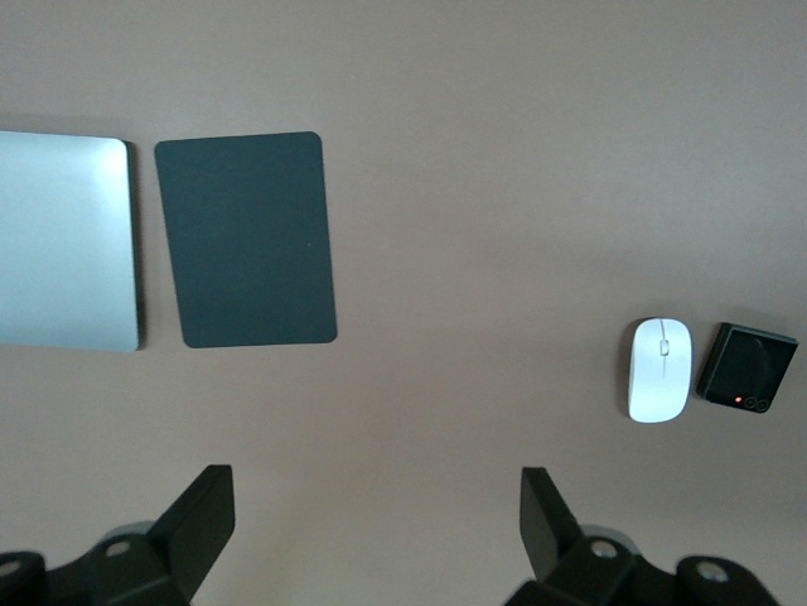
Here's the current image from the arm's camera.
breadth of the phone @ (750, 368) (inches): 3
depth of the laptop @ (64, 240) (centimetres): 48
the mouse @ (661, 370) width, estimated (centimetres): 6
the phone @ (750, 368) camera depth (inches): 19
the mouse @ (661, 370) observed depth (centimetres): 48
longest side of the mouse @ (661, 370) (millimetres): 110
